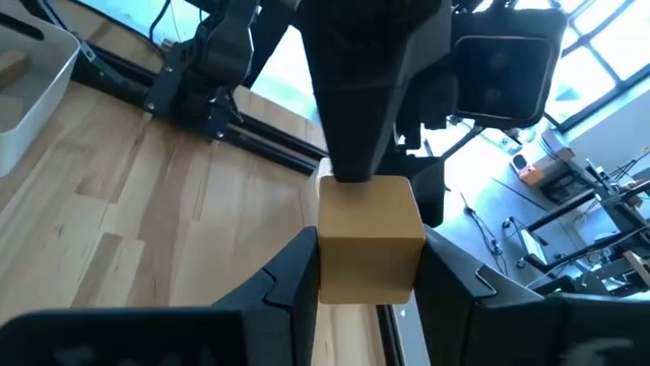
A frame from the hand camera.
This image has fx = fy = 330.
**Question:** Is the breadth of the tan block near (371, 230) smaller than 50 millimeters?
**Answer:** Yes

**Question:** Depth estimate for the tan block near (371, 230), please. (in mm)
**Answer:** 92

